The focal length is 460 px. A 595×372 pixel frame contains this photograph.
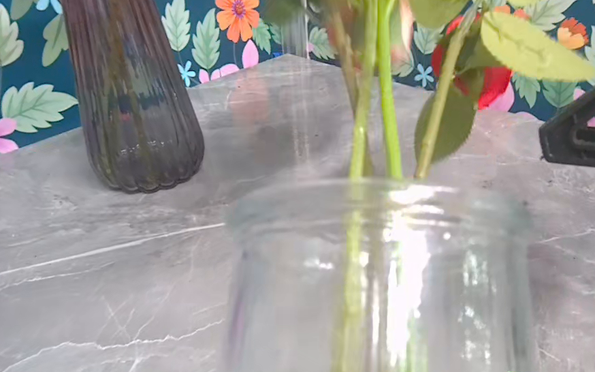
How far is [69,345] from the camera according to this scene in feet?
1.02

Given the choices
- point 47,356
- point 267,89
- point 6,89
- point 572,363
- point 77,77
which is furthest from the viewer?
point 267,89

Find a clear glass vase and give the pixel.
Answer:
(290, 364)

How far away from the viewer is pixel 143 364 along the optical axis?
0.29m

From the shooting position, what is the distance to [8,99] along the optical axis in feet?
1.89

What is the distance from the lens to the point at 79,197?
462 millimetres

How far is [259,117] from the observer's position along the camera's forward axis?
0.60 m

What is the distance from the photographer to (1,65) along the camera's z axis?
0.56 m

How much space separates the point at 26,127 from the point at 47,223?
0.679 feet

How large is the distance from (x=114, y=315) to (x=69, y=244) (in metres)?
0.10

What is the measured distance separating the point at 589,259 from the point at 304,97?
0.42 meters

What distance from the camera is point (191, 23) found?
715 mm

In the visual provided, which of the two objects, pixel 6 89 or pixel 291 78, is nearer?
pixel 6 89

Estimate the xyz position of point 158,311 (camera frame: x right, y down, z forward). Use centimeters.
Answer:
(-9.1, 8.2, 32.8)

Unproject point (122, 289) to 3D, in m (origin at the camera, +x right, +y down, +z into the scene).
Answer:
(-0.121, 0.072, 0.351)

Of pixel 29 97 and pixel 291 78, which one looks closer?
pixel 29 97

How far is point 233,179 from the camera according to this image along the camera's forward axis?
0.47 meters

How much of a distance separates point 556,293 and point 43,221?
423mm
